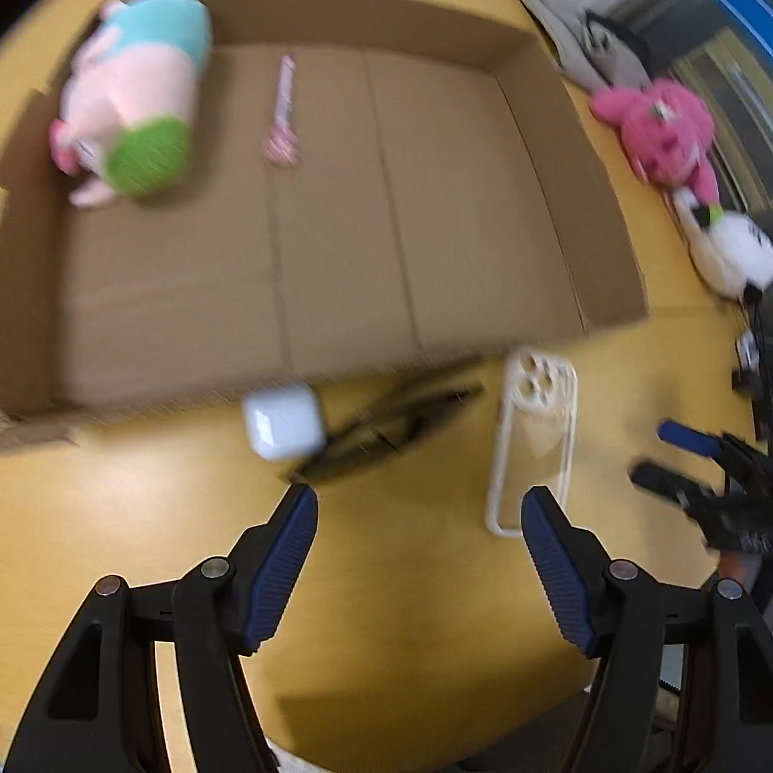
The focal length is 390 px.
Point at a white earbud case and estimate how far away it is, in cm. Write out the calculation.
Position in the image: (282, 422)
Edges: (277, 388), (291, 460)
Size in pixels = √((291 − 277)² + (460 − 388)²) = 73 px
Physical size ≈ 4.6 cm
Distance = focal length × physical size / size in pixels = 390 × 4.6 / 73 = 24.6 cm
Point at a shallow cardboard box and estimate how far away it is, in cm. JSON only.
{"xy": [570, 155], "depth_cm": 31.3}
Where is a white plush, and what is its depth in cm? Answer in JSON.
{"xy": [730, 252], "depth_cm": 39.8}
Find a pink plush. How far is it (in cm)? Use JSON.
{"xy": [664, 127], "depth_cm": 37.1}
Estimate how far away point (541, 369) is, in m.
0.32
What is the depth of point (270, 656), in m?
0.21
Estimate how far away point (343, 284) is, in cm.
26.6
